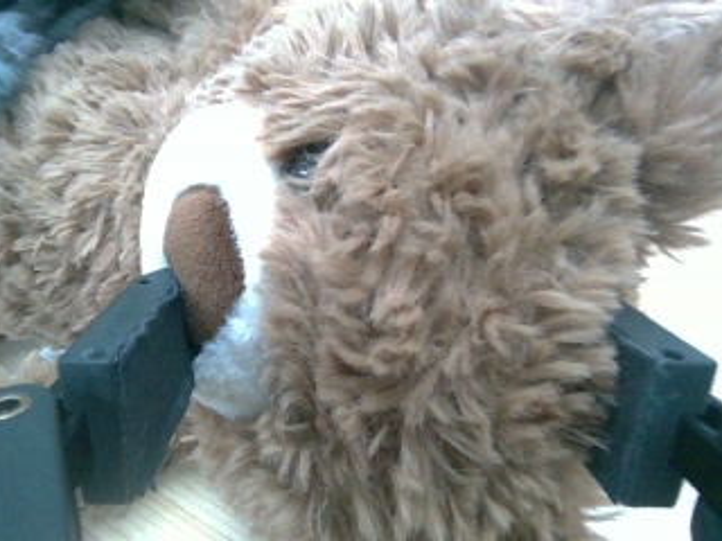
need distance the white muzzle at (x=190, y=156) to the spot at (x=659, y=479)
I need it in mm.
91 mm
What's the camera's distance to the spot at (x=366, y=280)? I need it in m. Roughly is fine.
0.07 m
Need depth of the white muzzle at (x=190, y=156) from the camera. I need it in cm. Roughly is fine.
9 cm
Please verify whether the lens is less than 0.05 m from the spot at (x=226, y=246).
No
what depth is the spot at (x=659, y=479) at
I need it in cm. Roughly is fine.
7 cm
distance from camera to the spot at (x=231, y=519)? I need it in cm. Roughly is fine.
14 cm
